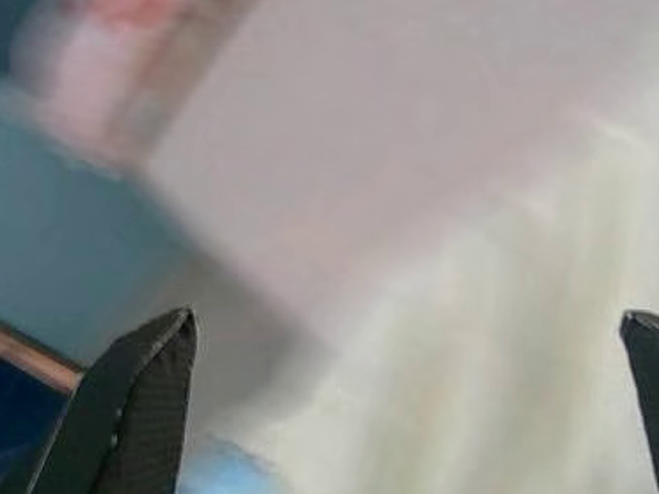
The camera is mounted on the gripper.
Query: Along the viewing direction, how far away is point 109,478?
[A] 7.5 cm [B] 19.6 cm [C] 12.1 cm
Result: A
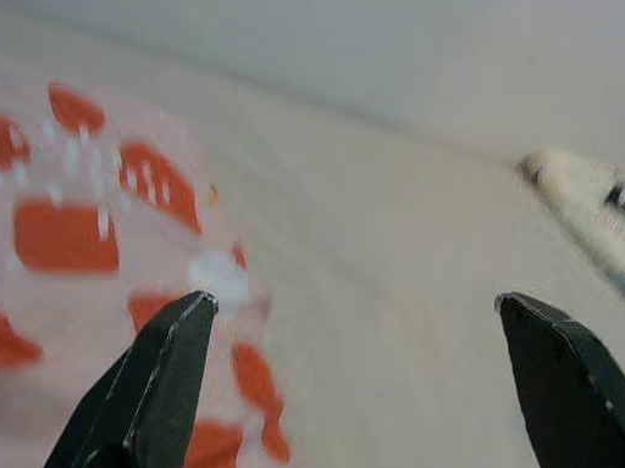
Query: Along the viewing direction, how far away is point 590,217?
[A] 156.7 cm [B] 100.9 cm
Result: B
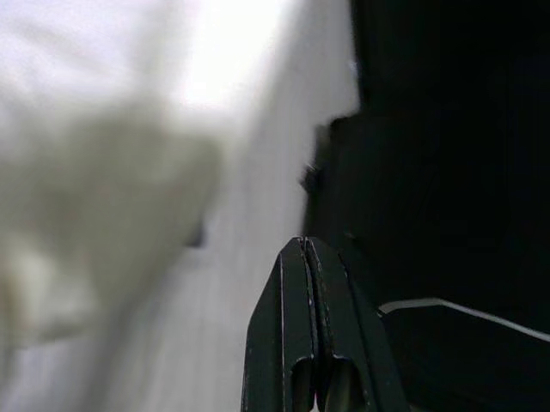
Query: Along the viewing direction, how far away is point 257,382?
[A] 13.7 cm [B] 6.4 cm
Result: B
